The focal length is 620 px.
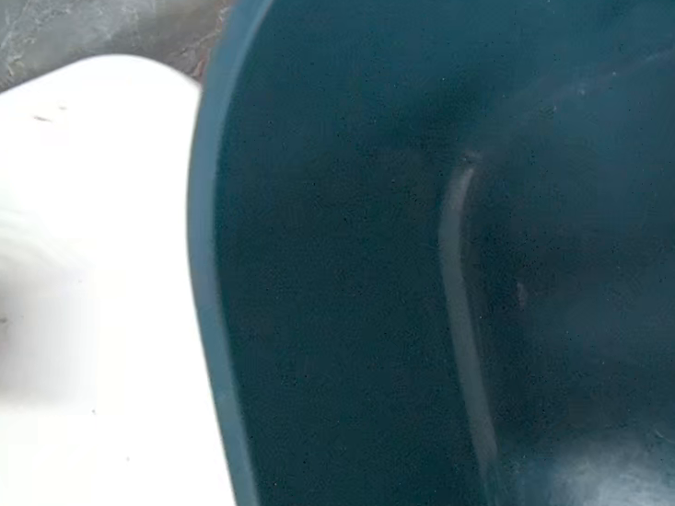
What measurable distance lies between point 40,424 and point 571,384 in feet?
0.666

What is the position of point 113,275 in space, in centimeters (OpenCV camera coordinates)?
(-7.3, 0.9, 24.9)

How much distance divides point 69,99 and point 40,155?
1.86 inches

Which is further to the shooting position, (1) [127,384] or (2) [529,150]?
(1) [127,384]

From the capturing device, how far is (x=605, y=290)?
0.140 metres

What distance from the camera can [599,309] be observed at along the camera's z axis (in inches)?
5.53

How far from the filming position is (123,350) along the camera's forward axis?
241 millimetres

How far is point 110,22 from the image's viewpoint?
27.3cm

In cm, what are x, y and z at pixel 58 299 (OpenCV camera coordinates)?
(-9.5, 1.8, 26.5)

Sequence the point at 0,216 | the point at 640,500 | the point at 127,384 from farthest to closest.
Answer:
the point at 0,216, the point at 127,384, the point at 640,500

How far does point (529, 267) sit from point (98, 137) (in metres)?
0.122

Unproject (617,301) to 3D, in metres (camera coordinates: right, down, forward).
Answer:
(0.067, 0.010, 0.138)

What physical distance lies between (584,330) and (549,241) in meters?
0.023

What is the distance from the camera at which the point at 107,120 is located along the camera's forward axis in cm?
18.1

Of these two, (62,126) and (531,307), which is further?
(62,126)

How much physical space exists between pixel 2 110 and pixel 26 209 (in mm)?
74

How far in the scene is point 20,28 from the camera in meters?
0.306

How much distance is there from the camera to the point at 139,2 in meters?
0.264

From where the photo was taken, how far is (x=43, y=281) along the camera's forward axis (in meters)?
0.272

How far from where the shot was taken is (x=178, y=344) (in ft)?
0.740

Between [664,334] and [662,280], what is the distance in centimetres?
1.2

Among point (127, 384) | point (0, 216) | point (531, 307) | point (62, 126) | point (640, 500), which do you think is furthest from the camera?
point (0, 216)

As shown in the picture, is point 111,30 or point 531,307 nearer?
point 531,307
